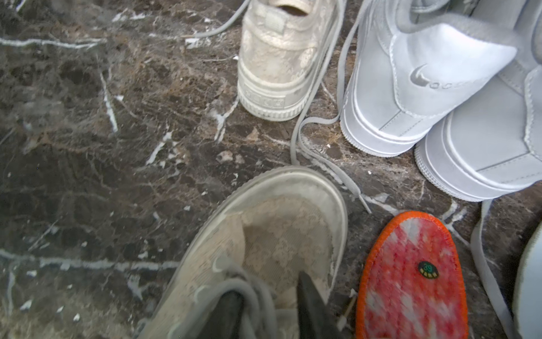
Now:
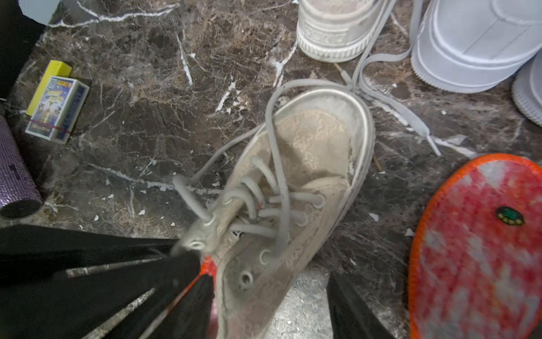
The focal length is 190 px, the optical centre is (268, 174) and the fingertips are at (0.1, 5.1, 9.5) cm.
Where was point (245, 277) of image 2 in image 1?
out of view
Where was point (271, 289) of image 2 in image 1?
out of view
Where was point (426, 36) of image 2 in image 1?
[349, 109]
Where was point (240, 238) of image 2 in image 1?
out of view
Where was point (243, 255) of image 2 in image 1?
out of view
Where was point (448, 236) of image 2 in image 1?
[385, 297]
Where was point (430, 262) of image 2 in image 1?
[373, 327]
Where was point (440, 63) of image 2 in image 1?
[362, 134]
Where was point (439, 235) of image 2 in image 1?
[378, 296]
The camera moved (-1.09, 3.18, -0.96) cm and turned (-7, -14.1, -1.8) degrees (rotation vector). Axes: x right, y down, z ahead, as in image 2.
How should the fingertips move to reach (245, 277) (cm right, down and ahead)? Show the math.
Match in image 1: out of view, so can't triangulate
Estimated depth ≈ 11.2 cm
Right of the camera ≈ -1.3 cm
Down from the camera ≈ 5.7 cm
Offset = (right, down, depth) - fingertips = (-1.3, 5.7, 11.2) - (0.1, 5.1, 9.5) = (-1.4, 0.6, 1.7) cm
Is that point where the fingertips would close? maybe
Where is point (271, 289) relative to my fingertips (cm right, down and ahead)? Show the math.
Match in image 1: out of view, so can't triangulate
Estimated depth ≈ 11.1 cm
Right of the camera ≈ 0.2 cm
Down from the camera ≈ 6.3 cm
Offset = (right, down, depth) - fingertips = (0.2, 6.3, 11.1) - (0.1, 5.1, 9.5) = (0.1, 1.2, 1.6) cm
Is that point where the fingertips would close? maybe
